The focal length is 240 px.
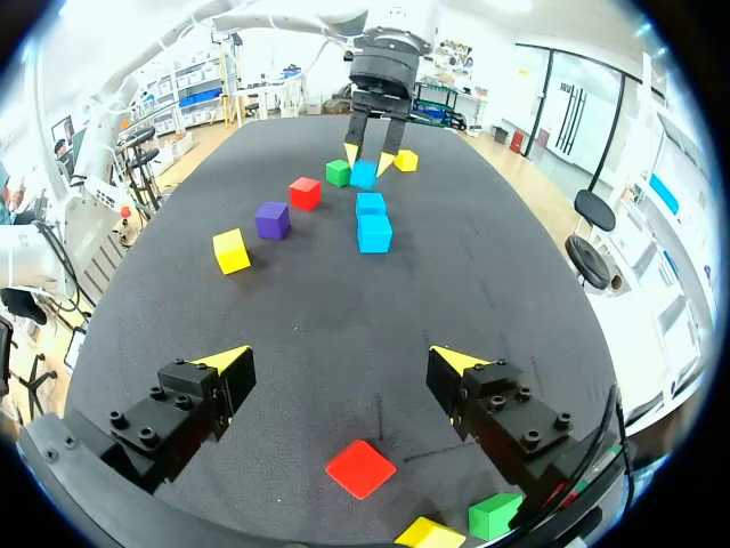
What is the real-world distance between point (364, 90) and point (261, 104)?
2.758 metres

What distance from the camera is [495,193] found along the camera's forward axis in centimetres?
38.4

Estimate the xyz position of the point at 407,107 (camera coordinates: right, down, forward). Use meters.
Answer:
(0.073, -0.196, 0.248)

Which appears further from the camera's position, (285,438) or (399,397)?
(399,397)

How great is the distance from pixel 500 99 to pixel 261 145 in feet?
17.522

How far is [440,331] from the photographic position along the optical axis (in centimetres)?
19.8

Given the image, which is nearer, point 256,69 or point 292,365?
point 292,365

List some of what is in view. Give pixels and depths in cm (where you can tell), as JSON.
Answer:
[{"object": "green cube", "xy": [496, 515]}, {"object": "yellow cube", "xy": [430, 532]}, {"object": "red cube", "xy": [362, 468], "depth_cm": 10.0}]

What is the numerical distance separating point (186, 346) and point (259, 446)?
0.108 m

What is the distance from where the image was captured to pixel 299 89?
2932 mm

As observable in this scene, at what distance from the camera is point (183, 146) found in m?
2.377

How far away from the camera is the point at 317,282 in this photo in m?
0.229

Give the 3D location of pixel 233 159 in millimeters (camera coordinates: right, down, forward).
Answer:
(-237, -218, 420)

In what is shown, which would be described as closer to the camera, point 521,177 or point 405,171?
point 405,171

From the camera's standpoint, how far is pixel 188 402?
0.167 ft

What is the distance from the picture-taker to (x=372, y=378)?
0.556ft

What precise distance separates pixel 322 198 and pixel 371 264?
13.5cm

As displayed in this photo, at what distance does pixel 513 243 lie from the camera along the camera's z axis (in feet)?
0.948
